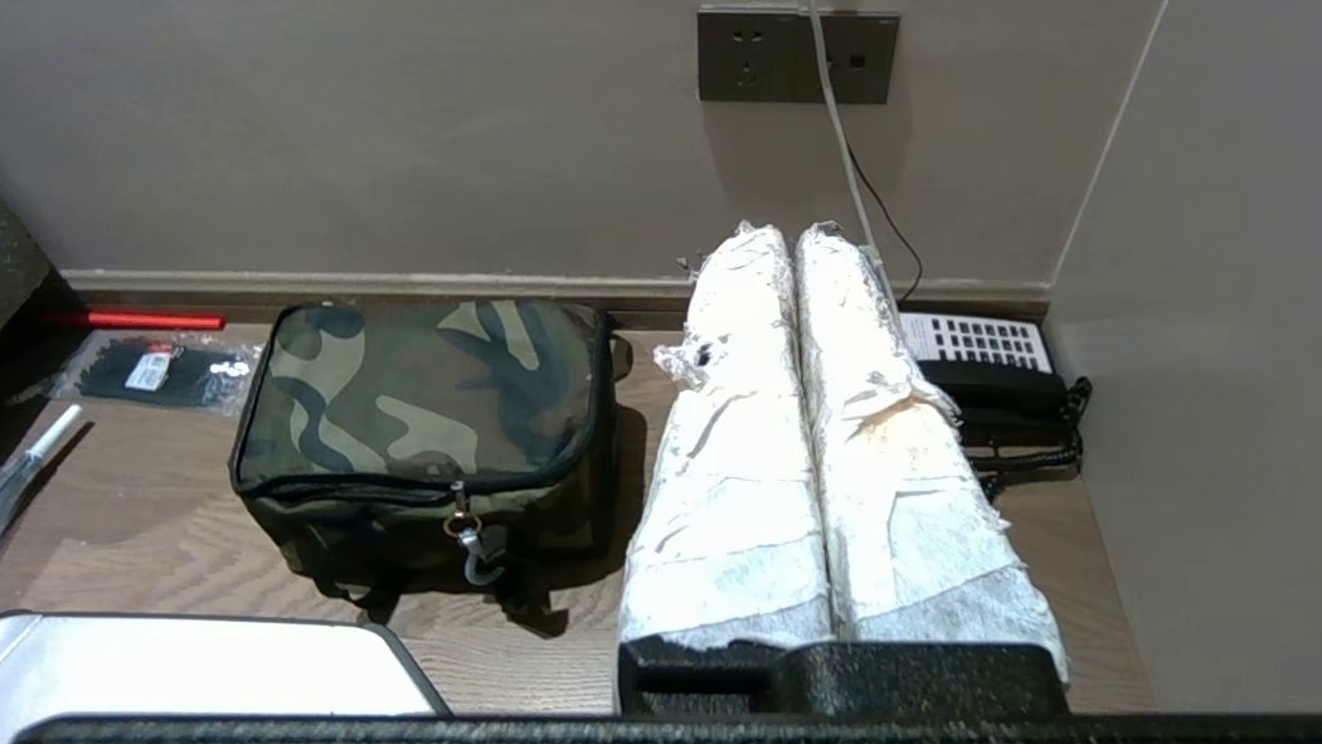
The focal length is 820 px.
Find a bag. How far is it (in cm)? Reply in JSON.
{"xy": [422, 463], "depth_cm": 68.1}
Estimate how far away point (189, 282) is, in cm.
98.0
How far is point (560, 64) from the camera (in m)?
0.759
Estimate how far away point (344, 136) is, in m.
0.826
